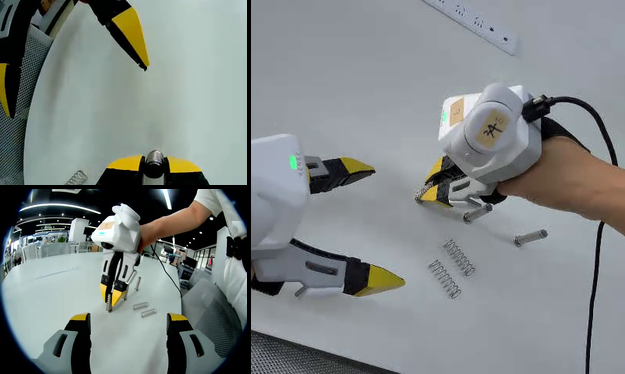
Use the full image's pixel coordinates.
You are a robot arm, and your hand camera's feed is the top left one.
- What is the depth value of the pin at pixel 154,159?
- ~10 centimeters
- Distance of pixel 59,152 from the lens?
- ~17 centimeters
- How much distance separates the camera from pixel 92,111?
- ~18 centimeters
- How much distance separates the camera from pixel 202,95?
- ~15 centimeters
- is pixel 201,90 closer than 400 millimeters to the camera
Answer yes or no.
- Yes
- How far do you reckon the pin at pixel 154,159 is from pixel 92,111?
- ~10 centimeters
